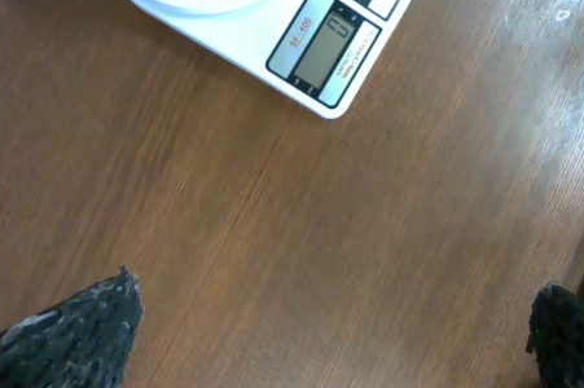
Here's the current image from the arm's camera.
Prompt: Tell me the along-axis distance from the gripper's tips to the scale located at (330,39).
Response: 22.2 cm.

